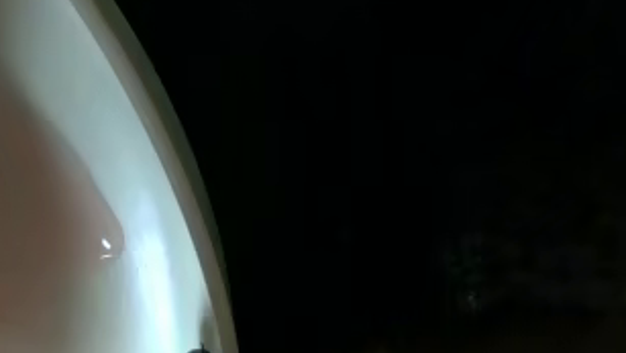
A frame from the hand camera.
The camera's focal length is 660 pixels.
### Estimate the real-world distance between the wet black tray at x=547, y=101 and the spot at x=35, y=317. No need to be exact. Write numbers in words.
Eight centimetres

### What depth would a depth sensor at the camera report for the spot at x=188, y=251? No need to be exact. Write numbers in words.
Nine centimetres

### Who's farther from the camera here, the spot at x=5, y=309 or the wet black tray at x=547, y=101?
The spot at x=5, y=309

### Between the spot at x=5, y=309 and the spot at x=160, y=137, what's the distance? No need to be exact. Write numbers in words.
Four centimetres

